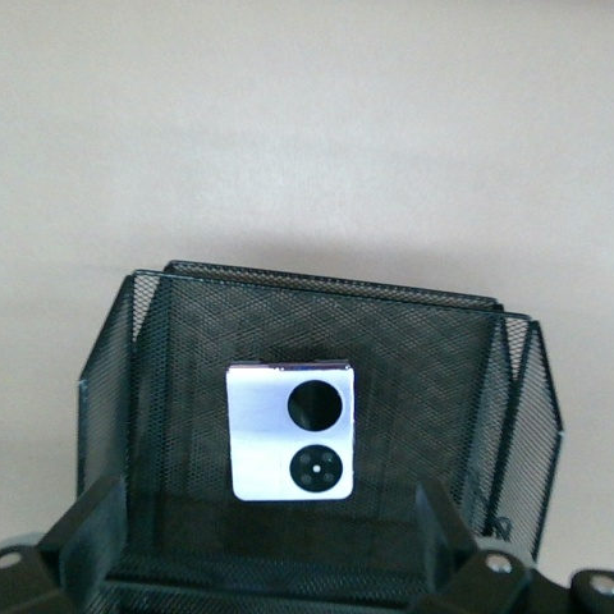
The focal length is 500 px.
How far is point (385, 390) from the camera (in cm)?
37.2
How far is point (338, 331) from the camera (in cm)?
36.4
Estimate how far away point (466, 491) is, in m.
0.382
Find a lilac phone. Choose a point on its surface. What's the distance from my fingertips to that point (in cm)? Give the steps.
Where the fingertips would meet: pixel (275, 489), depth ≈ 16.4 cm
Lilac phone: pixel (289, 431), depth ≈ 29.3 cm
Forward = object depth - fingertip depth = 29.3 - 16.4 = 12.9 cm
Right of the fingertips ≈ 0.0 cm
Down from the fingertips ≈ 1.3 cm
Total distance = sqrt(forward^2 + right^2 + down^2) = sqrt(12.9^2 + 0.0^2 + 1.3^2) = 13.0 cm
